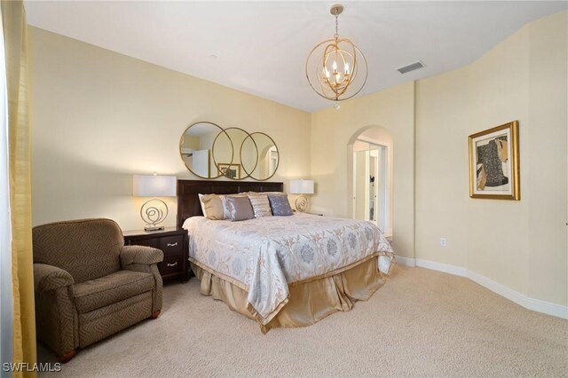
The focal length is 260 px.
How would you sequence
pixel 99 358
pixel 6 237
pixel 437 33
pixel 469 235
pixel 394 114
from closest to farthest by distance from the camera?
pixel 6 237 → pixel 99 358 → pixel 437 33 → pixel 469 235 → pixel 394 114

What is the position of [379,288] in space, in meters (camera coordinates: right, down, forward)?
(1.15, 1.20, 3.08)

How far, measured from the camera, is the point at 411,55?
10.8ft

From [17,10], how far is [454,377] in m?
3.39

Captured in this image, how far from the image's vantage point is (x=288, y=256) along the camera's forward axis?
224 cm

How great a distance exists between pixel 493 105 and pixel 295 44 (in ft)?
8.20

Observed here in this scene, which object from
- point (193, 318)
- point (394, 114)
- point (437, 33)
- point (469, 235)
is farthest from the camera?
point (394, 114)

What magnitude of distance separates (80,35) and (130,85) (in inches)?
25.7

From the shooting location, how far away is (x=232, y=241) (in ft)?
8.39

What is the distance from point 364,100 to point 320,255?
3.29 metres

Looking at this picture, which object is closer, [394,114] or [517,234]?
[517,234]

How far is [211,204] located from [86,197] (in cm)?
142

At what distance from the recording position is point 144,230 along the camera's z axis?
3.24 meters

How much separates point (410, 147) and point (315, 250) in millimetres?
2636

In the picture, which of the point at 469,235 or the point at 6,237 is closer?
the point at 6,237

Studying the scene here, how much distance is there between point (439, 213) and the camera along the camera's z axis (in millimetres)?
3832

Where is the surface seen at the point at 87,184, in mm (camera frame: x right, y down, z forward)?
(-2313, -57, 3012)

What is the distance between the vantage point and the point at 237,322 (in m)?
2.31

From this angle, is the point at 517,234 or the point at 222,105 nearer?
the point at 517,234

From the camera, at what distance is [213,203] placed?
3.42 metres

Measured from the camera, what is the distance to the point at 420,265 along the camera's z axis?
400 centimetres

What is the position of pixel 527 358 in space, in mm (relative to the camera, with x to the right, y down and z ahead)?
(1728, 1205, 1815)

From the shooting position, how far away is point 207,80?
13.2 feet
